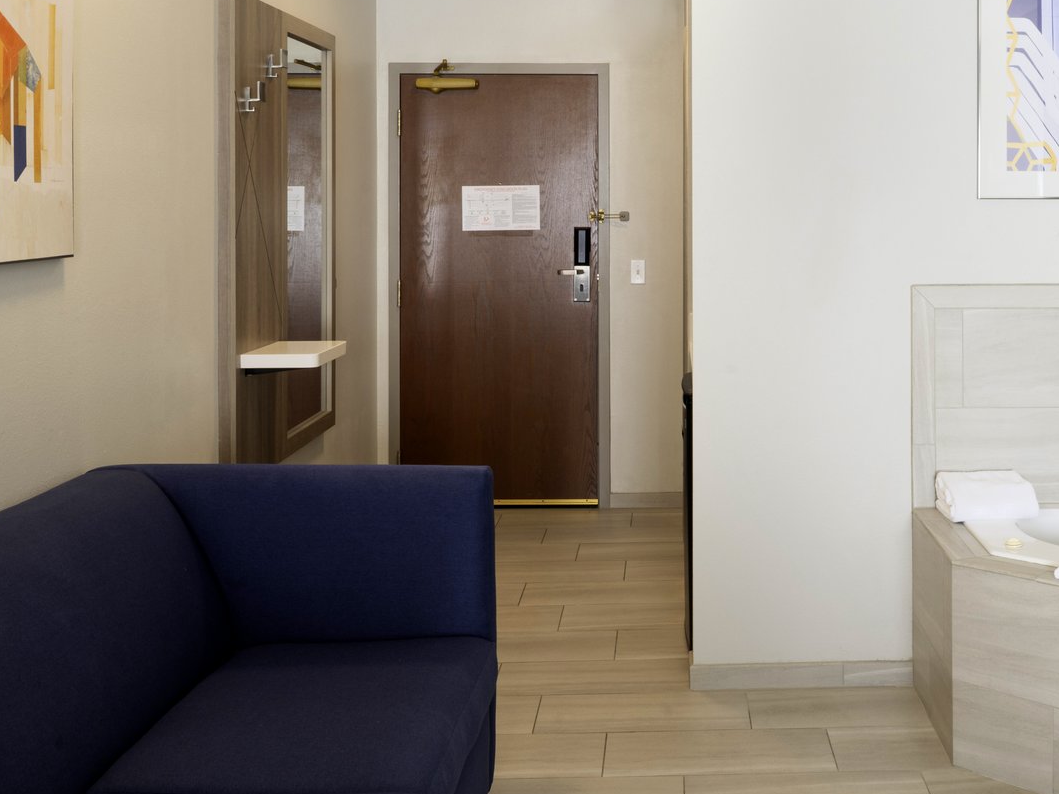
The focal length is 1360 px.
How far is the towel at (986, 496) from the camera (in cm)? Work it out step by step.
Opposite edges: (935, 498), (1036, 495)
Actual size ~ 29.2 cm
Size in pixels = sqrt((1036 - 935)**2 + (498 - 495)**2) = 101 px
Distance = focal length * actual size / size in pixels = 1360 * 29.2 / 101 = 393.2 cm
